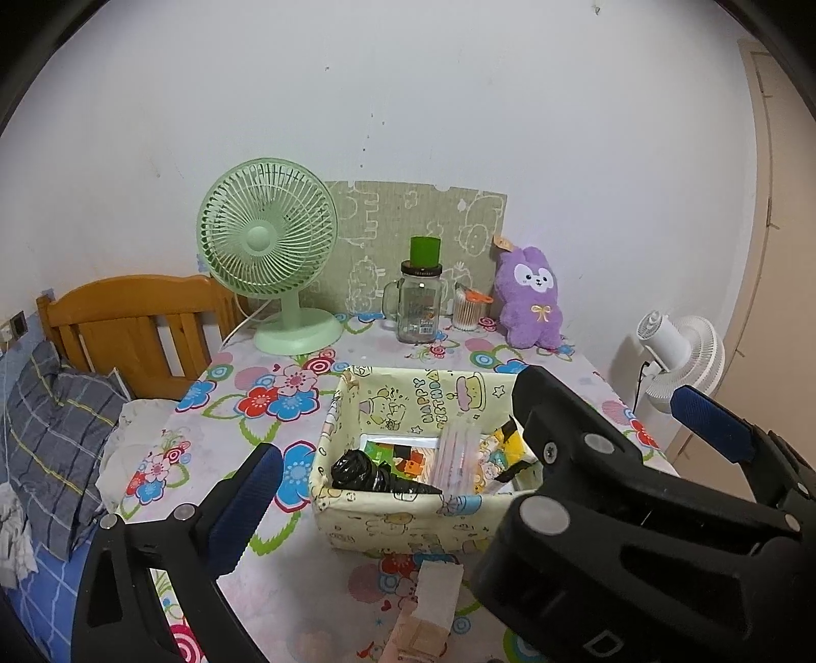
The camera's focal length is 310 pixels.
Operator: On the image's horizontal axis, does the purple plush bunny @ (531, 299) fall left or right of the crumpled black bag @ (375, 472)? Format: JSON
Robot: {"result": "right"}
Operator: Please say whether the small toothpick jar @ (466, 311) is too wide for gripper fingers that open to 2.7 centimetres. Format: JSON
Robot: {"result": true}
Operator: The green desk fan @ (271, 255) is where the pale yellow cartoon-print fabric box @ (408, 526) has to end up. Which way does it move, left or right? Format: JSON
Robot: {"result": "left"}
